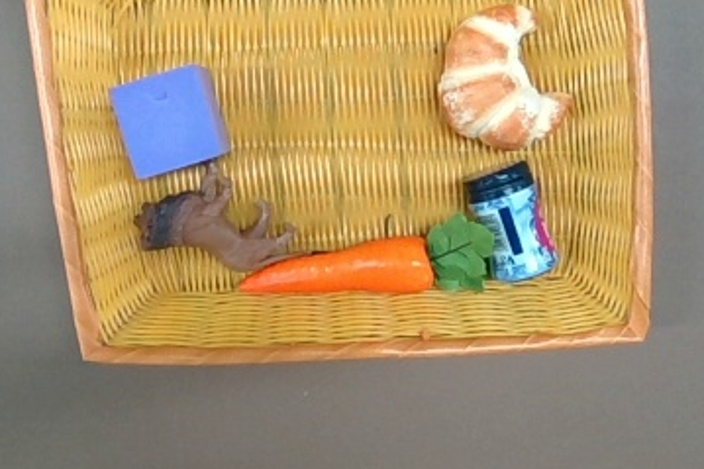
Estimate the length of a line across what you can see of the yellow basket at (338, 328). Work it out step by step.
Physical span ≈ 39.9 cm
Opposite edges: (47, 151), (650, 124)
Apparent span = √((650 - 47)² + (151 - 124)²) = 604 px
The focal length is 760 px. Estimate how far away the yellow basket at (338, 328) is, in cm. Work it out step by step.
Depth = focal length × physical span / apparent span = 760 × 39.9 / 604 = 50.2 cm
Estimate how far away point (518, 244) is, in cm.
52.3
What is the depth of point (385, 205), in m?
0.563
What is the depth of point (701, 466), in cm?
59.0
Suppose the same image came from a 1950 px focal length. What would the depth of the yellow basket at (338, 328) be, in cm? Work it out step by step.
Depth = focal length × physical span / apparent span = 1950 × 39.9 / 604 = 128.8 cm
